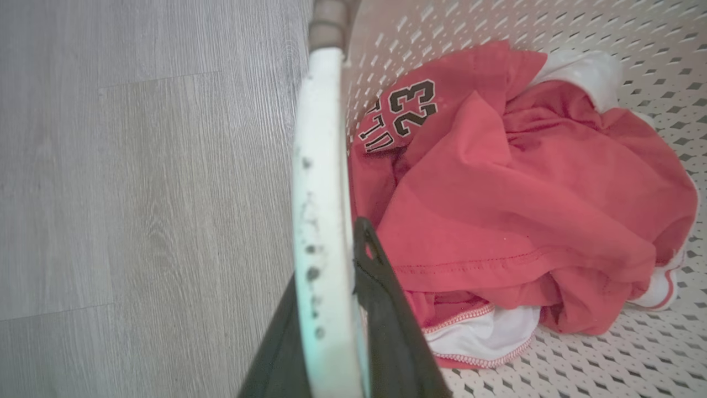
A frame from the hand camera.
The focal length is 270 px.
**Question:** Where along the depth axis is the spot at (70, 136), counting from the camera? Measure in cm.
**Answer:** 37.5

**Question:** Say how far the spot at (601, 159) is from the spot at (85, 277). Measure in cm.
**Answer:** 56.5

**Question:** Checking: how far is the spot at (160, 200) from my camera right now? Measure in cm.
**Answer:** 36.7

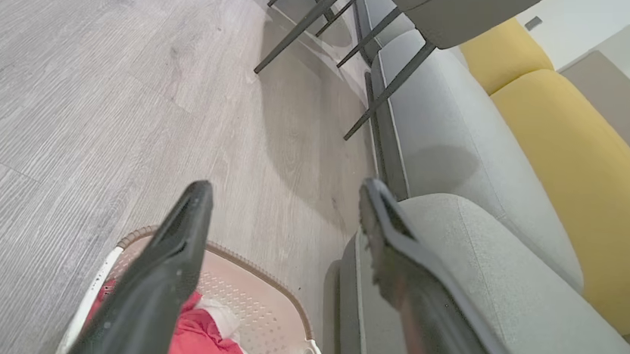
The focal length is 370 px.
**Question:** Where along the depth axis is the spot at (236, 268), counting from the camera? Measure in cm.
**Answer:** 51.3

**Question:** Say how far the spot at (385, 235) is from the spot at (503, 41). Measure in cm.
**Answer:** 227.4

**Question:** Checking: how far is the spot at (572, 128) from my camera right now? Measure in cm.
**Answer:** 161.7

